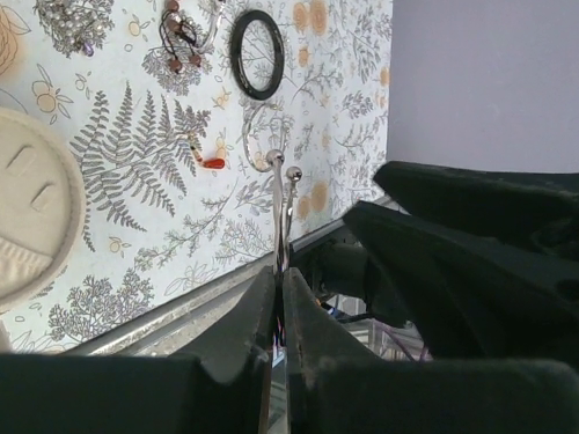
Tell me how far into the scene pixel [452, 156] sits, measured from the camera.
Somewhere near 0.763 m.
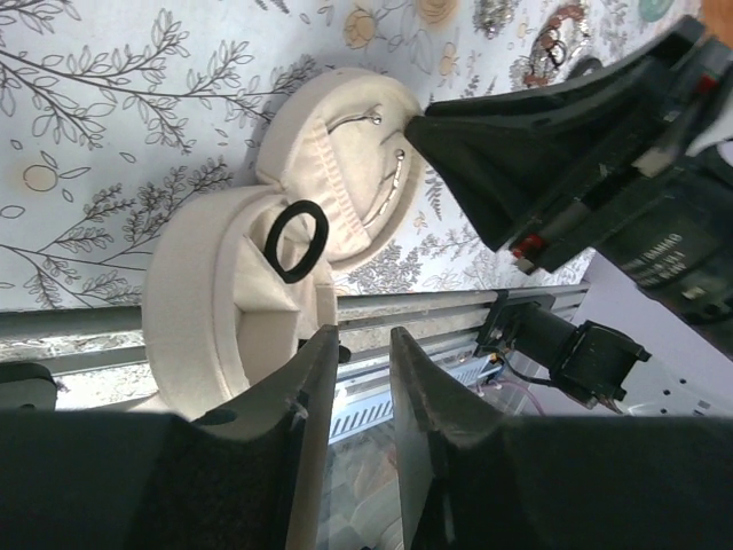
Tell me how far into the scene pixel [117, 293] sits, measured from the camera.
Somewhere near 0.179 m.
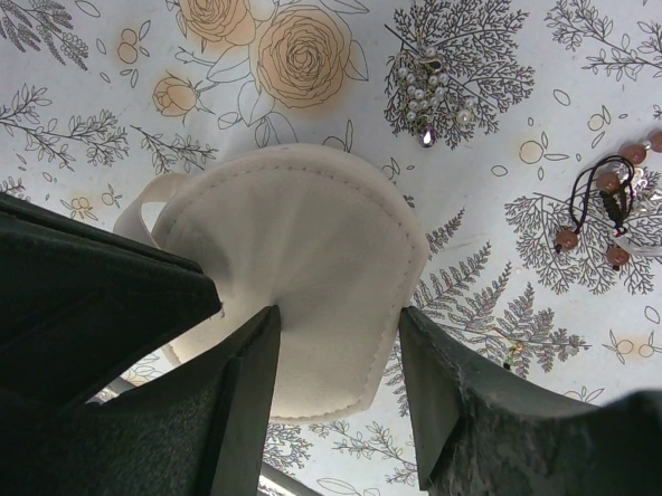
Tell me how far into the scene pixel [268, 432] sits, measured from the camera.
Somewhere near 0.223 m.
